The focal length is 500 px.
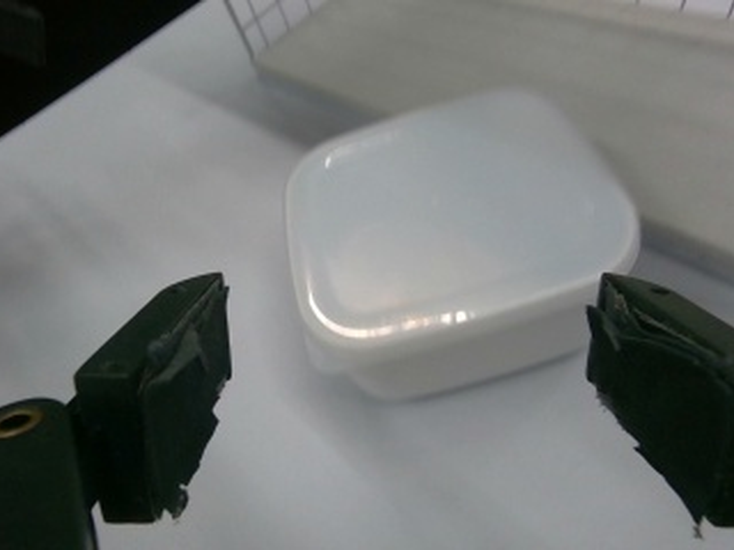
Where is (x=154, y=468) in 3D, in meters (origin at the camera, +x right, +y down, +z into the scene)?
(-0.029, 0.026, 0.067)

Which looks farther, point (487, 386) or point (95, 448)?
point (487, 386)

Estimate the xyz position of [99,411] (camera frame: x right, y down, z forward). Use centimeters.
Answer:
(-3.5, 1.8, 6.5)

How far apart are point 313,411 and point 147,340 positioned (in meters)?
0.165

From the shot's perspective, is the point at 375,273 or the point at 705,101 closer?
the point at 375,273

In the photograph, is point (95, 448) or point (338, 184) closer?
point (95, 448)

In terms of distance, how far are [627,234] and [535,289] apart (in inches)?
1.44

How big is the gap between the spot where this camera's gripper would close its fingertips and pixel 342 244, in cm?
8.5

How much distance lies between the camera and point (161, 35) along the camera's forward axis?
486mm

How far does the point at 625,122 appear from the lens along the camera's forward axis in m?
0.255

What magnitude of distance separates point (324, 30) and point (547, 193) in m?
0.277

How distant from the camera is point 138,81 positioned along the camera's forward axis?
446 millimetres

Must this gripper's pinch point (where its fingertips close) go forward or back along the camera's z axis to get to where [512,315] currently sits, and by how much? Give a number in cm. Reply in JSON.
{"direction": "forward", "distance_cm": 5.2}

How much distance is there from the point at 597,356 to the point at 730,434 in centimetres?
2.7

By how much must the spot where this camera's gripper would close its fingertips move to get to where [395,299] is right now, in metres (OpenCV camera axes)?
(0.001, 0.002, 0.061)

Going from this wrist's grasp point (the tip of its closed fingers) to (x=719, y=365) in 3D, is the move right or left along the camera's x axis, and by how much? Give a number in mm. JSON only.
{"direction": "right", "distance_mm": 39}

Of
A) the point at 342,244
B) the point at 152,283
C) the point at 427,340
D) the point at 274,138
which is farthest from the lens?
the point at 274,138

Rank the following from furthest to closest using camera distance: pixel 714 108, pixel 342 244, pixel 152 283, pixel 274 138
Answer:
1. pixel 274 138
2. pixel 152 283
3. pixel 714 108
4. pixel 342 244

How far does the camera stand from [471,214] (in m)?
0.187

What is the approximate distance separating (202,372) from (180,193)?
0.948 feet

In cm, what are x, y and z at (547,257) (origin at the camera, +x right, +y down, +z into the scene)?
(6.1, -0.6, 16.8)

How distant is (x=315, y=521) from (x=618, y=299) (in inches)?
6.38

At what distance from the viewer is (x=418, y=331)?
16.6cm

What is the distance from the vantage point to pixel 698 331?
0.239ft

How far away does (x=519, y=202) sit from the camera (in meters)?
0.184

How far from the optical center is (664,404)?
0.076 meters

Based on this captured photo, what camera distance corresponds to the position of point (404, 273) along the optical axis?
17.9 centimetres
